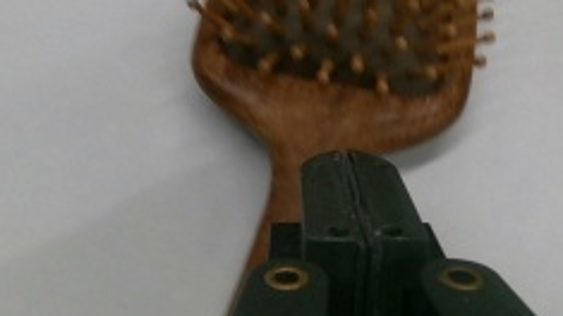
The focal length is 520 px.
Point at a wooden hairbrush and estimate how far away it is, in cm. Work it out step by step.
Location: (334, 56)
Endpoints: (195, 73), (470, 73)
Span in the image = 470 - 195 = 275 px
Actual span ≈ 7.9 cm
Distance = focal length · actual span / span in the image = 520 · 7.9 / 275 = 14.9 cm
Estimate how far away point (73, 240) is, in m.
0.141
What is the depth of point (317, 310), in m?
0.065
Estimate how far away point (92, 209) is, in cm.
14.5
